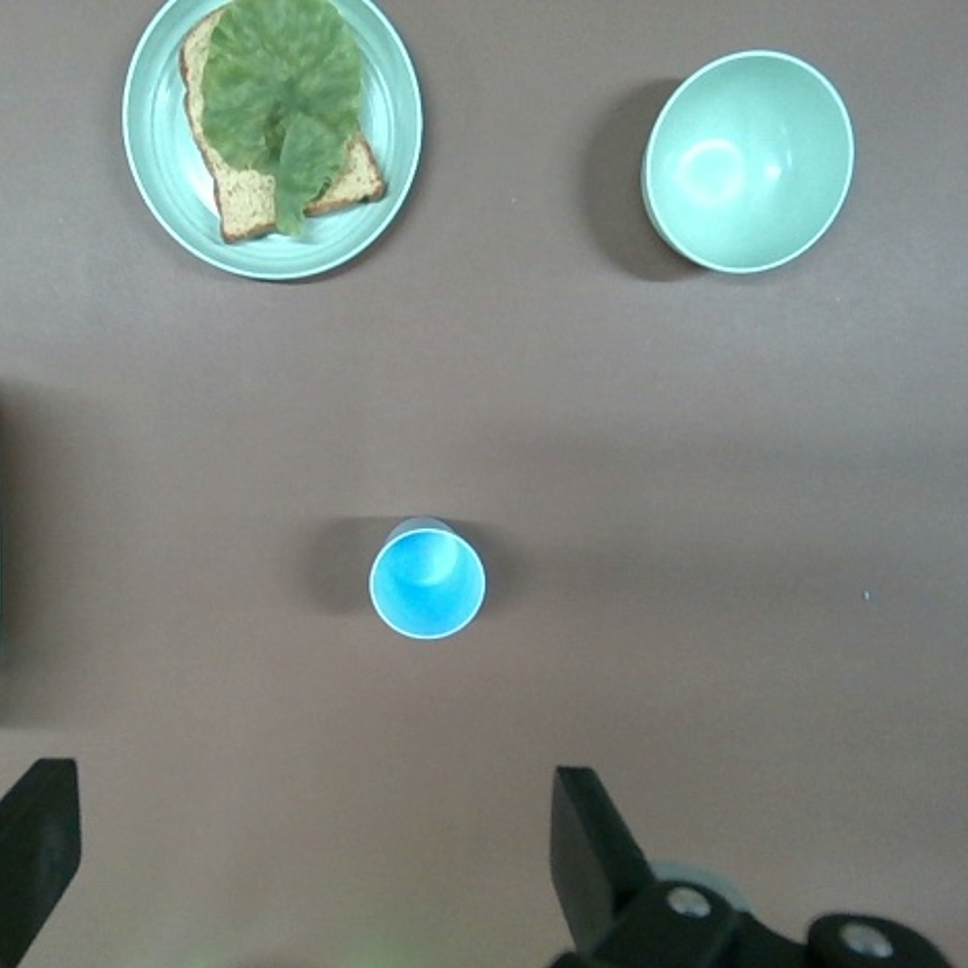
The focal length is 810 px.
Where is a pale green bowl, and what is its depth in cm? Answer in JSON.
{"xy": [749, 150], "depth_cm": 55.2}
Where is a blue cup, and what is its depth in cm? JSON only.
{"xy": [428, 575], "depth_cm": 61.3}
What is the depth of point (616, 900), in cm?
11.3
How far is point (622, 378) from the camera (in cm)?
59.5
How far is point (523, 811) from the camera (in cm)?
67.0
